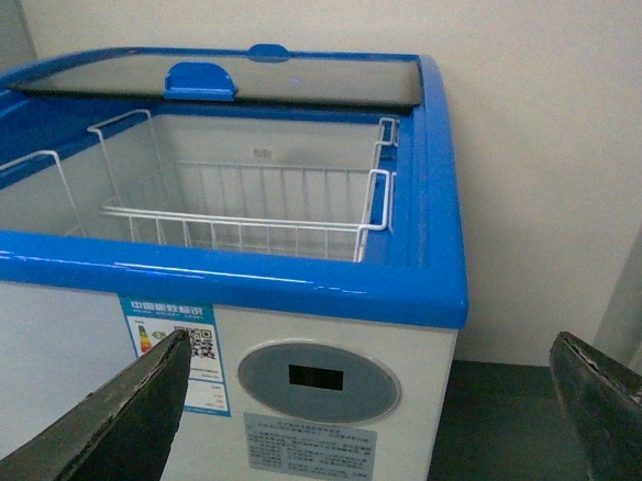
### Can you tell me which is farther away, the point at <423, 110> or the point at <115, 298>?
The point at <423, 110>

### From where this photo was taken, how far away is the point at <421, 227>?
~0.330 meters

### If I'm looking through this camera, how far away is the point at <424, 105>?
~0.531 meters

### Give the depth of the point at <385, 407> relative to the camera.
~0.320 meters

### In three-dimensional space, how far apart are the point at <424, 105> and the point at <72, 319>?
~0.435 meters

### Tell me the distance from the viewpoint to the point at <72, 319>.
~0.341 meters

